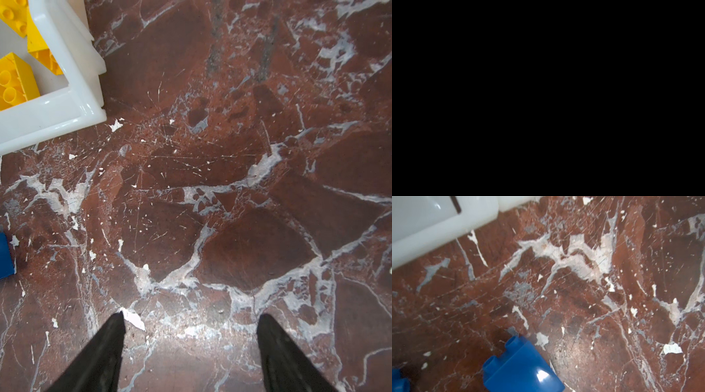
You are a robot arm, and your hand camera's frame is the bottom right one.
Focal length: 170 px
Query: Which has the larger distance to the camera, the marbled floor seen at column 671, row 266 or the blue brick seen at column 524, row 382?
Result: The marbled floor is the more distant one.
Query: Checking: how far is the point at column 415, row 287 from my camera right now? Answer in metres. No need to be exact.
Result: About 0.09 m.
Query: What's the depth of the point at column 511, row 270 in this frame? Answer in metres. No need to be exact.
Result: Looks like 0.11 m.
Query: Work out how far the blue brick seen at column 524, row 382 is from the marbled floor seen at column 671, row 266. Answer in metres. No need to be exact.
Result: Roughly 0.16 m.
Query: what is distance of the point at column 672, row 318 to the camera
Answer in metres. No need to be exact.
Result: Close to 0.16 m.
